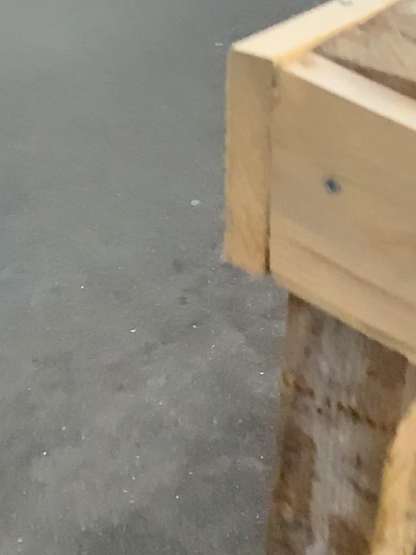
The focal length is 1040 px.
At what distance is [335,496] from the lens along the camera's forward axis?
0.66 m

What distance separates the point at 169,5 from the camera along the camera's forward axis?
4.49m

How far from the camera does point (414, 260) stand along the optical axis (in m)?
0.51

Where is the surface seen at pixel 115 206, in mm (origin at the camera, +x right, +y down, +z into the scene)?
(-253, -194, 2884)

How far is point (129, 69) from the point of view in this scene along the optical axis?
385 centimetres

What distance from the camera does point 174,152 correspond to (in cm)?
320

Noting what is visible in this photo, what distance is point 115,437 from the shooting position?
79.1 inches

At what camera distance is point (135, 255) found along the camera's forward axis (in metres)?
2.64

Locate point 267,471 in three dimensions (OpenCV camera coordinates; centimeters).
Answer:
(11, 34, 184)

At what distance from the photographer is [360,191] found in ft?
1.70

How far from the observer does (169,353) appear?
2.26 meters

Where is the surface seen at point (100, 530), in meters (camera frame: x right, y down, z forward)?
(-0.18, 0.43, 1.78)
